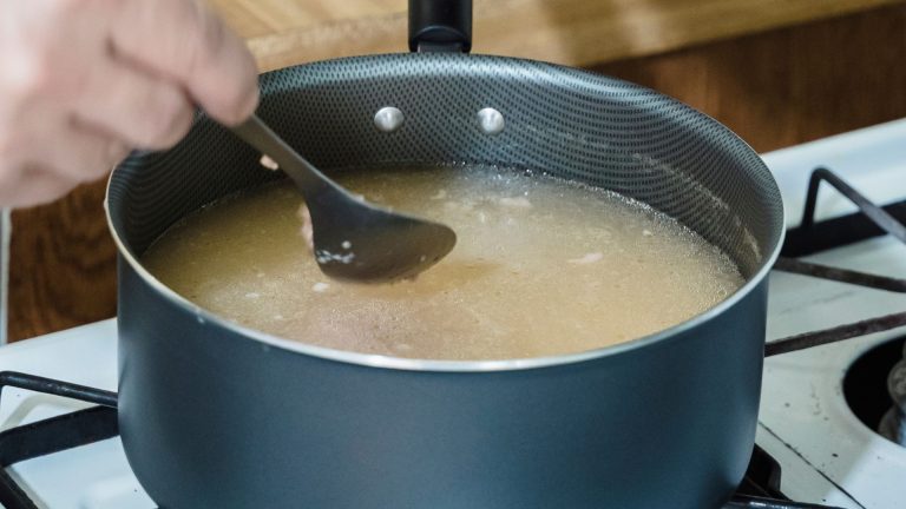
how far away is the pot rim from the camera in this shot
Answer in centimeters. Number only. 62.9
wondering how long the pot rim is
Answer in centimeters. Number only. 20.9
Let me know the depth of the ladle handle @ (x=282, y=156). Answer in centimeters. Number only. 72.6
